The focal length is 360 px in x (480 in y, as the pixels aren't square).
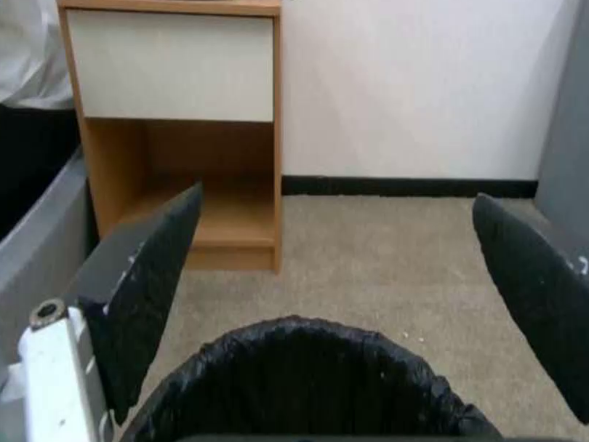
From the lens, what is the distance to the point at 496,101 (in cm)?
101.7

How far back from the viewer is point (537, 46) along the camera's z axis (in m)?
0.97

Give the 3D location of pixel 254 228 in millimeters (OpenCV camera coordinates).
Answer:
(-90, 13, 835)

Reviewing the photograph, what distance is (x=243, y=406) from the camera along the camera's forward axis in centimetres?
33.5

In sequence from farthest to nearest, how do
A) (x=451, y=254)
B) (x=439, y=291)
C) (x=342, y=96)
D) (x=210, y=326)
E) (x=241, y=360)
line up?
(x=342, y=96) → (x=451, y=254) → (x=439, y=291) → (x=210, y=326) → (x=241, y=360)

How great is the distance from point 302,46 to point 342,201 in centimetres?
35.9

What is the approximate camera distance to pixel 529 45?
964 millimetres

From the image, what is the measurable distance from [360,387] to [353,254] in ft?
1.84

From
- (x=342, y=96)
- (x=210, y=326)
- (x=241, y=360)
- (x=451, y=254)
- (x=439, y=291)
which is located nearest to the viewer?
(x=241, y=360)

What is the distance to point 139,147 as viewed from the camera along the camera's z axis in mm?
943

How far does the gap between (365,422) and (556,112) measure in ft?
3.43

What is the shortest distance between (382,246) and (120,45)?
67.3 centimetres

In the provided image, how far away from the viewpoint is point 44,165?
0.66 metres

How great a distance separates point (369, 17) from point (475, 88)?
1.166ft

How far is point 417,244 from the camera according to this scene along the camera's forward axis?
928 millimetres

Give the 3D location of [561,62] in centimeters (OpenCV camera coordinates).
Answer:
(77.8, -34.7, 98.0)

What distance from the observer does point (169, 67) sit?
0.65 m

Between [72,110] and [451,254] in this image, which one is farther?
[451,254]

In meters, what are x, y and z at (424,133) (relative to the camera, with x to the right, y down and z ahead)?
(0.394, -0.199, 1.048)

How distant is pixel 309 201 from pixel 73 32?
2.149 feet

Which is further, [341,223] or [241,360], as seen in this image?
[341,223]

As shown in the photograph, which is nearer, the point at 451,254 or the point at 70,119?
the point at 70,119

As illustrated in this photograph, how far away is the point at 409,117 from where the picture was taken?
3.383 feet
